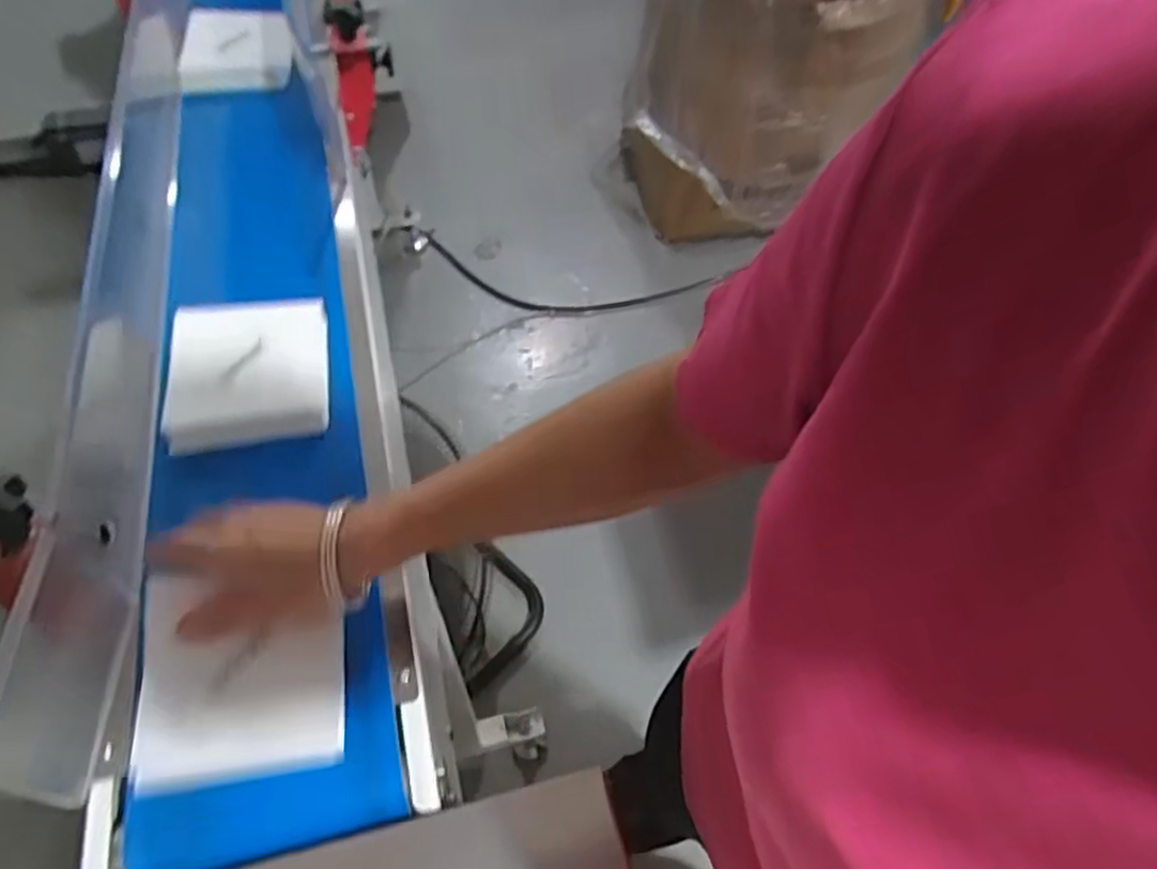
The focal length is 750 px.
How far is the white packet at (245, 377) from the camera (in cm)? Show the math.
Opposite edges: (166, 379), (329, 379)
Real span ≈ 12.8 cm
Span in the image = 329 - 166 = 163 px
Depth = focal length * real span / span in the image = 750 * 12.8 / 163 = 58.9 cm
